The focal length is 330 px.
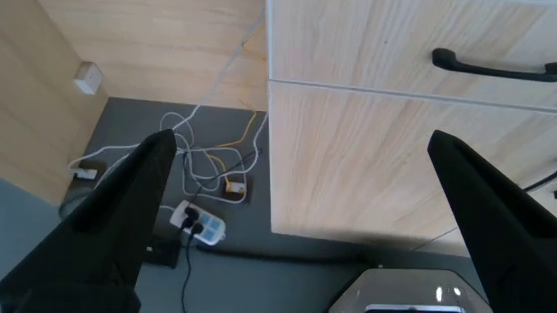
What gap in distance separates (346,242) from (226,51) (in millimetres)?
667

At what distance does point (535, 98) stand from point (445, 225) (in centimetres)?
47.1

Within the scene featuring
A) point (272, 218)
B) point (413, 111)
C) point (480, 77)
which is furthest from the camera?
point (272, 218)

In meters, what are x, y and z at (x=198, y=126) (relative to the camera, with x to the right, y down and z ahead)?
(-0.278, -0.105, 1.173)

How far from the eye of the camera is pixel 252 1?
0.81 m

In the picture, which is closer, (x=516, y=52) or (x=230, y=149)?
(x=516, y=52)

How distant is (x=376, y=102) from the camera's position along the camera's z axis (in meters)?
0.40

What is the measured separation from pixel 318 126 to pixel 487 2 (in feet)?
0.78

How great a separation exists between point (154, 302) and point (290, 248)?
0.41 metres

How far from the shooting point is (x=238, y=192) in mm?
1079

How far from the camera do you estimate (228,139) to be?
115.2cm

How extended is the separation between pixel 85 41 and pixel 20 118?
287 mm

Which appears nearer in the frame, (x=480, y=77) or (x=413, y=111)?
(x=480, y=77)

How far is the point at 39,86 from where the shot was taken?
93.3 cm

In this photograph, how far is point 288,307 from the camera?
956mm

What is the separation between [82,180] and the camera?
1090 mm

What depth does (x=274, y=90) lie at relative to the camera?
40.4 cm

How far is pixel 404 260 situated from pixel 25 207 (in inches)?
46.91

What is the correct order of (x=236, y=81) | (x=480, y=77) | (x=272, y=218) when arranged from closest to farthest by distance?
(x=480, y=77) < (x=272, y=218) < (x=236, y=81)

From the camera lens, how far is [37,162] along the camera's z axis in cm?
96.1

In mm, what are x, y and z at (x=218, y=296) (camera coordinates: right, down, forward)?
(-170, 399, 963)

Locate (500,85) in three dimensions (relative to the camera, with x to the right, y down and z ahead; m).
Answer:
(0.235, -0.075, 0.350)

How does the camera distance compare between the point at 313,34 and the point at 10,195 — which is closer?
the point at 313,34
